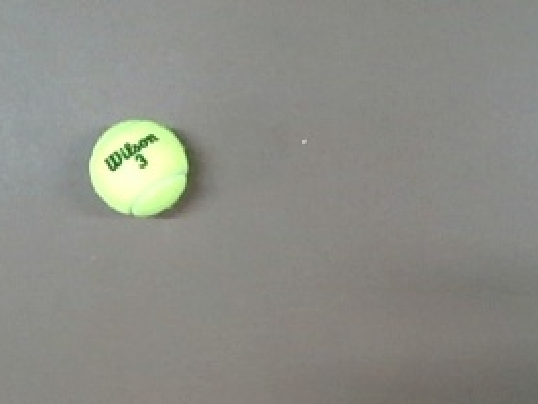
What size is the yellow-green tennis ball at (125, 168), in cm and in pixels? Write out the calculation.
Actual span: about 6.8 cm
Endpoints: (90, 168), (187, 168)
Span in pixels = 187 - 90 = 97 px
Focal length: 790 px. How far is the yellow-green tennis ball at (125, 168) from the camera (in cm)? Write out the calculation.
Depth = focal length * actual span / span in pixels = 790 * 6.8 / 97 = 55.4 cm
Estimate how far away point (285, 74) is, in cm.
59.1
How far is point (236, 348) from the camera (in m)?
0.62
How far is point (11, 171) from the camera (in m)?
0.60
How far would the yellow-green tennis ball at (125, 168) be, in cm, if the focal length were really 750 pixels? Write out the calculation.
Depth = focal length * actual span / span in pixels = 750 * 6.8 / 97 = 52.6 cm
